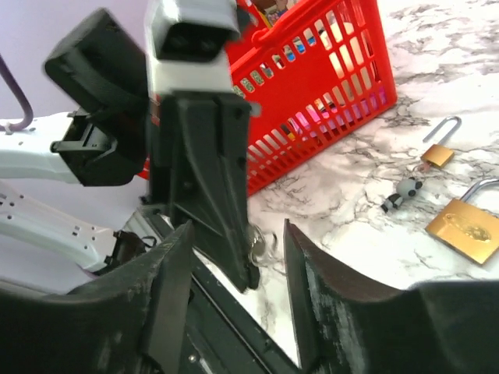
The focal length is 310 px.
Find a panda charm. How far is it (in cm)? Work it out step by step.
Location: (408, 187)
Opposite edges: (384, 211), (416, 180)
Apparent span = √((416 − 384)² + (211 − 180)²) = 45 px
Actual span ≈ 5.6 cm
Distance = focal length × actual span / apparent span = 310 × 5.6 / 45 = 38.6 cm
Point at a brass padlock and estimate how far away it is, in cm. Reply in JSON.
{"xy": [463, 226], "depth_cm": 33.2}
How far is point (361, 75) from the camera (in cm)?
42.5
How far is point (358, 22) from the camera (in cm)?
37.5
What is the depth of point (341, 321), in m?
0.053
